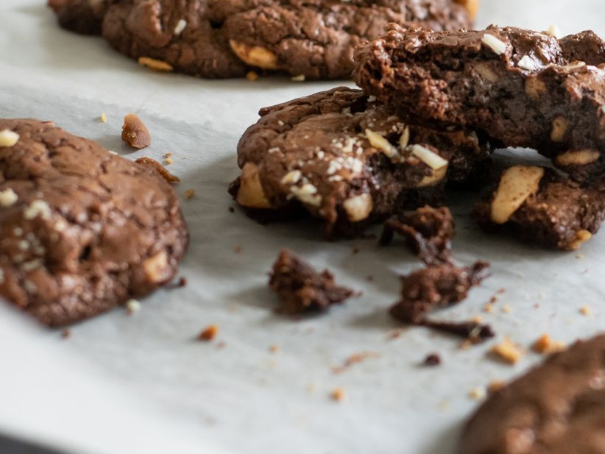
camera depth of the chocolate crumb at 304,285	30.8 cm.
